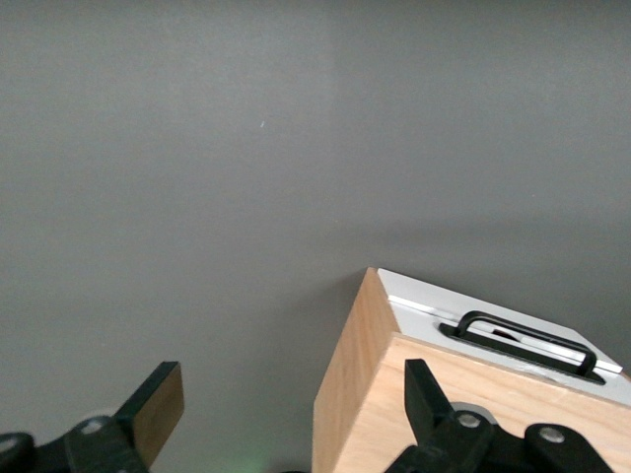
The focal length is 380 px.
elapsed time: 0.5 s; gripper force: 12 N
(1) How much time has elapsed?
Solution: The elapsed time is 0.5 s.
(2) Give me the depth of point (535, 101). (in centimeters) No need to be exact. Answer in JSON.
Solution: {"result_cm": 51}
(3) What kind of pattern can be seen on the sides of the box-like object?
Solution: Its sides show a light wood grain.
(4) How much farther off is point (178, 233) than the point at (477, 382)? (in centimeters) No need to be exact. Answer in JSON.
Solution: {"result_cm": 18}
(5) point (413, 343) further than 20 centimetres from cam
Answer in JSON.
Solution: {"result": true}
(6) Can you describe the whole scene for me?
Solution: A box-like wooden object with a white panel and a handle sits at the lower right against a plain grey background. Two dark gripper fingers reach in from the bottom of the view, one on the left and one on the right.
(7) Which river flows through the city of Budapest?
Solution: The Danube flows through Budapest.
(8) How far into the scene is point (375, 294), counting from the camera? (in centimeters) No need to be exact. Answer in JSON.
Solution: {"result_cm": 49}
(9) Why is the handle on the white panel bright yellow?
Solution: The handle on the white panel is actually black, not yellow.
